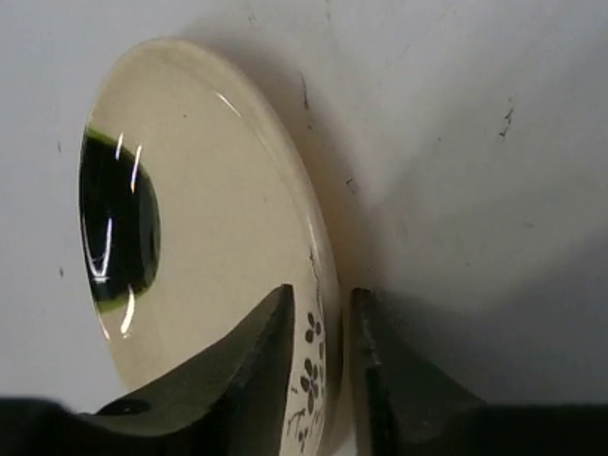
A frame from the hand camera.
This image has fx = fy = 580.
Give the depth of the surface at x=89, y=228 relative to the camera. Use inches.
9.4 inches
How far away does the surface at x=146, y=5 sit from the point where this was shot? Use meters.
0.211 meters
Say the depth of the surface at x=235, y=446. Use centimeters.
8.7 centimeters
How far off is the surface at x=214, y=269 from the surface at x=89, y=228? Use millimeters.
75 millimeters
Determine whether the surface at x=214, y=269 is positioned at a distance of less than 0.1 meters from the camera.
no
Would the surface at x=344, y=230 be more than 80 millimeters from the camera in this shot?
yes
